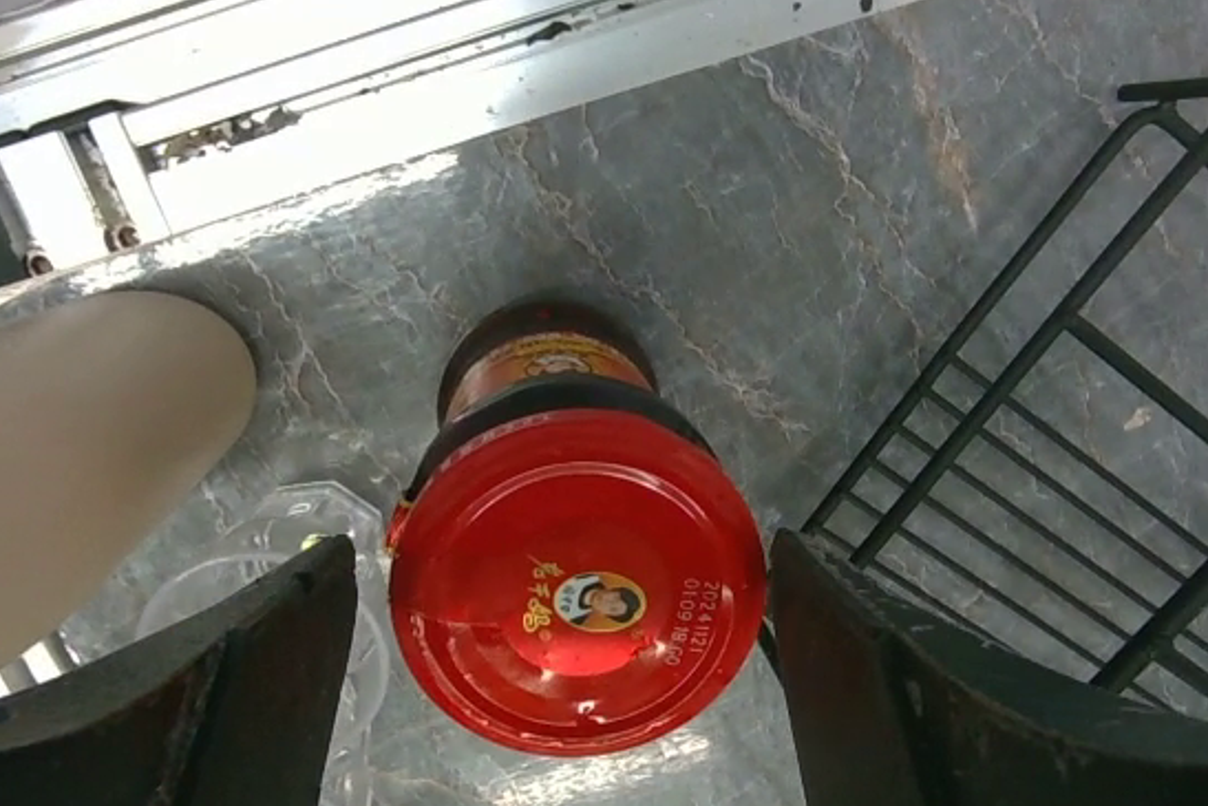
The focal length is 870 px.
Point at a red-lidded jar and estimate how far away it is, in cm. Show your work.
Pixel: (575, 539)
Endpoints: (400, 646), (703, 440)
Apparent size = √((703 - 400)² + (646 - 440)²) = 366 px
Real size ≈ 6.4 cm
Depth = focal length × real size / apparent size = 870 × 6.4 / 366 = 15.2 cm
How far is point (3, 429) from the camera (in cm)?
15.8
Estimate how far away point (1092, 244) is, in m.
0.27
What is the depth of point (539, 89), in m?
0.26
